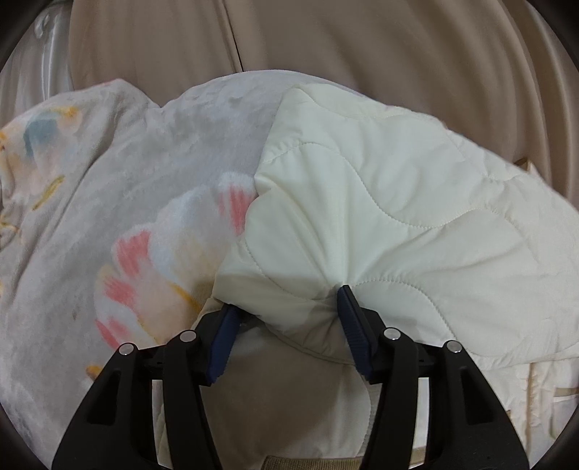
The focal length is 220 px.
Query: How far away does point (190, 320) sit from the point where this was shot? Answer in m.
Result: Close to 0.113 m.
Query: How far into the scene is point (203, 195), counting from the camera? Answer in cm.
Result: The camera is 16.0 cm from point (203, 195).
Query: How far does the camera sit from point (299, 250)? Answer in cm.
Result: It's roughly 11.3 cm from the lens.
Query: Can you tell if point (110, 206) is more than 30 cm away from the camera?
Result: No.
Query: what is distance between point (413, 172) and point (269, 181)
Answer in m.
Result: Roughly 0.100 m.
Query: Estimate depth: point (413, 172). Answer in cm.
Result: Close to 13.5 cm.
